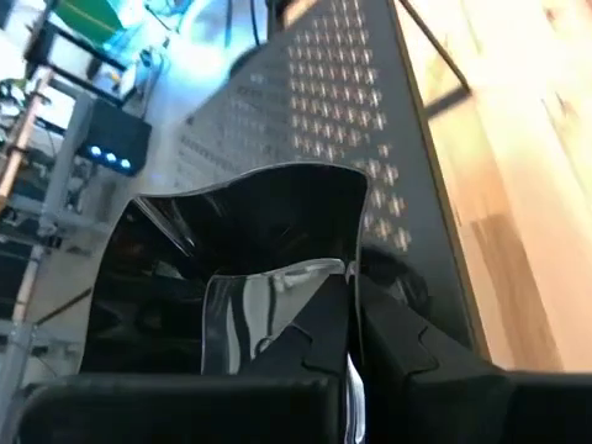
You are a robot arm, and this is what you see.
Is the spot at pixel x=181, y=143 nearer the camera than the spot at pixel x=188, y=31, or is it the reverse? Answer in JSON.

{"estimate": "spot at pixel x=181, y=143"}

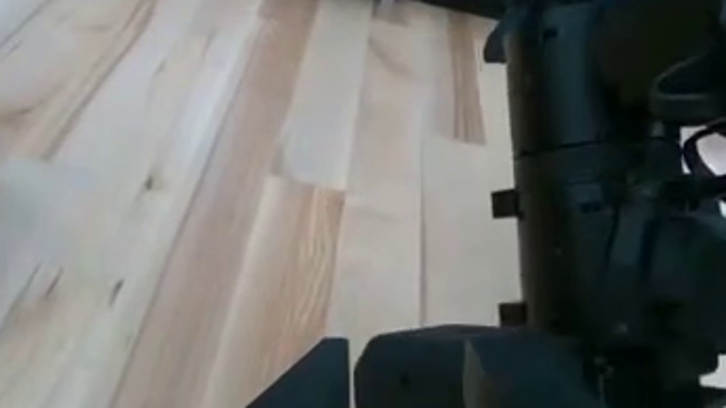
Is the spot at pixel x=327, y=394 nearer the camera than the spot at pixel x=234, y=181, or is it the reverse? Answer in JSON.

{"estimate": "spot at pixel x=327, y=394"}

